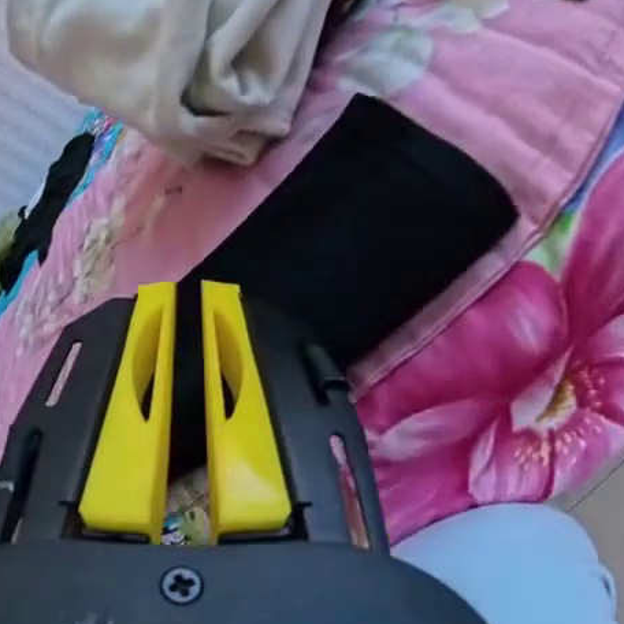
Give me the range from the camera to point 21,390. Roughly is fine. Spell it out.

forty-two centimetres

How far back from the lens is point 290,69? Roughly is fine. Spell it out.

twenty-four centimetres

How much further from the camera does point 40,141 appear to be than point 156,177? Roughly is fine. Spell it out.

eighty-four centimetres

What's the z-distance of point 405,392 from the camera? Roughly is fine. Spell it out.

seventeen centimetres

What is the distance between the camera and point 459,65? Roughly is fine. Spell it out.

nineteen centimetres

